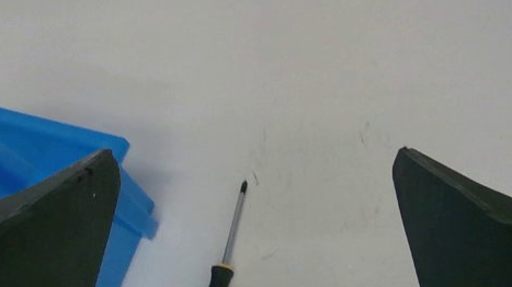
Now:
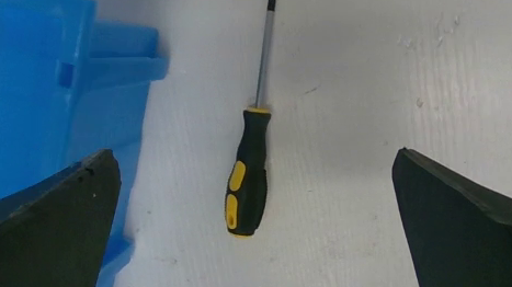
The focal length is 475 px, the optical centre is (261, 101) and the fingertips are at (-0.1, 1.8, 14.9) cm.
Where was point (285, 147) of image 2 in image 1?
out of view
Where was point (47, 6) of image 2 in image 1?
[90, 139]
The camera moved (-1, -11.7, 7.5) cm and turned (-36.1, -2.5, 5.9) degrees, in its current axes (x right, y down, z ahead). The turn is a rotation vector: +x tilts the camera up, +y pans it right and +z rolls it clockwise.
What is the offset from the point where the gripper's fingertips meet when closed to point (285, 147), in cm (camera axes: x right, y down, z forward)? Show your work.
Match in image 1: out of view, so can't triangulate
Depth by eye ≈ 31.1 cm
Right of the camera = (x - centre x) × depth / focal length = (285 - 261) × 31.1 / 475 = 1.6 cm
Down from the camera = (y - centre y) × depth / focal length = (147 - 101) × 31.1 / 475 = 3.0 cm
Offset = (right, down, depth) - fingertips = (1.6, 3.0, 31.1) - (-0.1, 1.8, 14.9) = (1.7, 1.2, 16.2) cm
Would the fingertips close on that exact spot? no
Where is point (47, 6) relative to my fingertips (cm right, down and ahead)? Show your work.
Match in image 1: (90, 139)
Lens distortion: small
Without the rotation = (90, 139) rotated by (36.1, 2.5, -5.9) degrees = (78, -167)
Parallax in y = -167 - 6 = -173 px
Pixels from centre = -167 - 101 = -268 px
Depth = (focal length × move down - pixels from centre × move ahead) / parallax = (475 × (-11.7) - (-268) × 7.5) / (-173) = (-5557.5 - (-2010)) / (-173) = -3547.5 / (-173) = 20.5 cm
Right of the camera = (x - centre x) × depth / focal length = (47 - 261) × 20.5 / 475 = -9.2 cm
Down from the camera = (y - centre y) × depth / focal length = (6 - 101) × 20.5 / 475 = -4.1 cm
Offset = (right, down, depth) - fingertips = (-9.2, -4.1, 20.5) - (-0.1, 1.8, 14.9) = (-9.1, -5.9, 5.6) cm
Would the fingertips close on that exact spot? no
